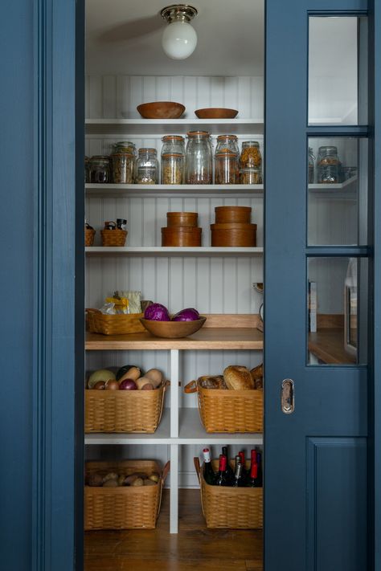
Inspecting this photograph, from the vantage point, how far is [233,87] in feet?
10.3

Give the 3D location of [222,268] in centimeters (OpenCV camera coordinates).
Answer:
(19, -10, 319)

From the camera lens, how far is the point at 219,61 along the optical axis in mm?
2891

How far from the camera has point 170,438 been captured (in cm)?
258

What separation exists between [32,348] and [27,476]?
0.32m

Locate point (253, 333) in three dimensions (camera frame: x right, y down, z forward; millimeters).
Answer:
(348, 266, 2928)

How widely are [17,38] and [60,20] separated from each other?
117mm

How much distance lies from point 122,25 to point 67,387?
188 cm

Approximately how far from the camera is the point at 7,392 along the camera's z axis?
1.33 m

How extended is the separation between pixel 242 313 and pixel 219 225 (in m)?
0.59

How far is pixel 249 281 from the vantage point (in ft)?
10.4

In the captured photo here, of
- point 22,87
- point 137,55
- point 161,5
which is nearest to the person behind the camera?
point 22,87

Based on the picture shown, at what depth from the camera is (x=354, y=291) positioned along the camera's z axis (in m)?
1.48

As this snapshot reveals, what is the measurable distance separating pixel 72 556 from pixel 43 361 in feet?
1.62

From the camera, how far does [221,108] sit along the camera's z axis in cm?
310

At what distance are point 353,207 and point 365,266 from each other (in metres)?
0.17

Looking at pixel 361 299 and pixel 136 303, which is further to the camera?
pixel 136 303

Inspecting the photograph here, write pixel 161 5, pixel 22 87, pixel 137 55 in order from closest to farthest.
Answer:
pixel 22 87 < pixel 161 5 < pixel 137 55

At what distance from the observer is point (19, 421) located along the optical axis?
4.37 ft

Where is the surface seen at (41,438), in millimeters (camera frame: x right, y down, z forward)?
(-371, 382, 1322)

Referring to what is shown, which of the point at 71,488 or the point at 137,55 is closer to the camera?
the point at 71,488

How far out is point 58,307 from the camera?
1.32m

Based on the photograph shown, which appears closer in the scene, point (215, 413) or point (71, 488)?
point (71, 488)
